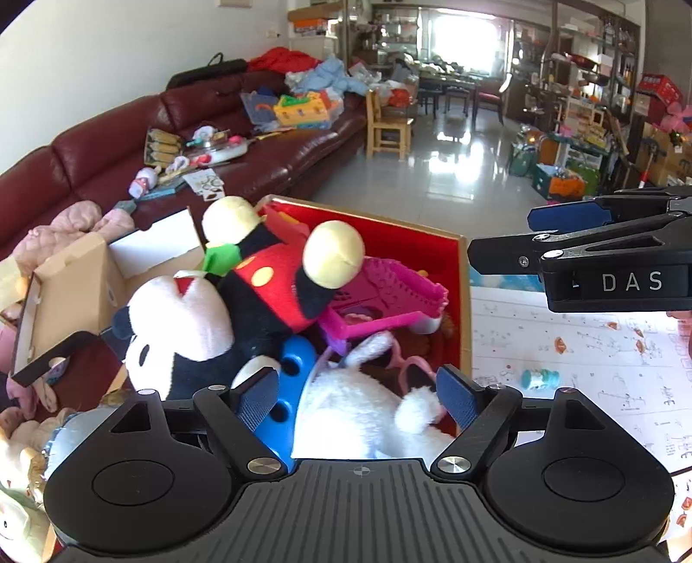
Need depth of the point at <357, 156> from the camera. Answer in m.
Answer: 2.650
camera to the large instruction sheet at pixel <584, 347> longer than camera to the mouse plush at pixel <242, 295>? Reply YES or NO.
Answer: YES
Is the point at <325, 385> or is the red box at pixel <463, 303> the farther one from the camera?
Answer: red box at pixel <463, 303>
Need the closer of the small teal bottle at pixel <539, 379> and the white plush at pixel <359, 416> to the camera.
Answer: white plush
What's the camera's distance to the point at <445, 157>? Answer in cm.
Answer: 277.8
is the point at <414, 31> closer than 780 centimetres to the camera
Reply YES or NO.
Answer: YES
